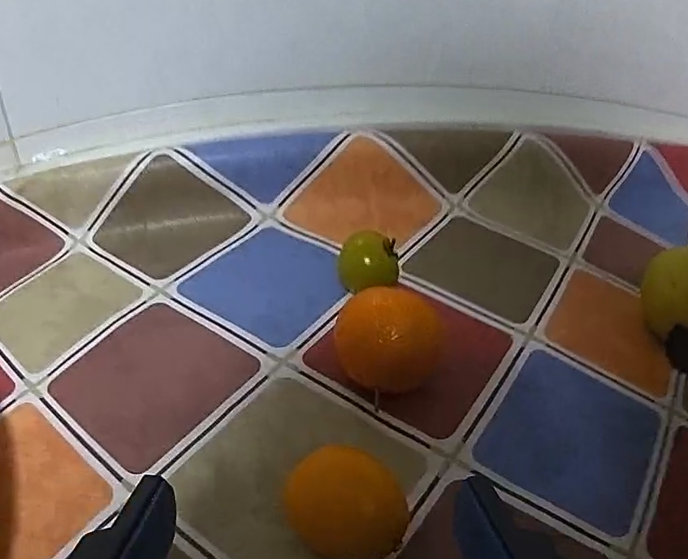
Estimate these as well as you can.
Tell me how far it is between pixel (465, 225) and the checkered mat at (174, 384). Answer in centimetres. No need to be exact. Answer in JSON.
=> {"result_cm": 18}
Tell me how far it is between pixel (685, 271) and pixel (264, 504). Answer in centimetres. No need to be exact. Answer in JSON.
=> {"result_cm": 20}
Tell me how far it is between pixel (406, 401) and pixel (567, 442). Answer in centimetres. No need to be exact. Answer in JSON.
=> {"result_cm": 6}
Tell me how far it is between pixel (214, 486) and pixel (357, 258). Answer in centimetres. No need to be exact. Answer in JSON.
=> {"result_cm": 11}
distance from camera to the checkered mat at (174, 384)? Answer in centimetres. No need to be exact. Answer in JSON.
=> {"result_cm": 18}
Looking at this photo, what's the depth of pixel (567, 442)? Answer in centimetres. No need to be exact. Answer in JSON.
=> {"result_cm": 16}
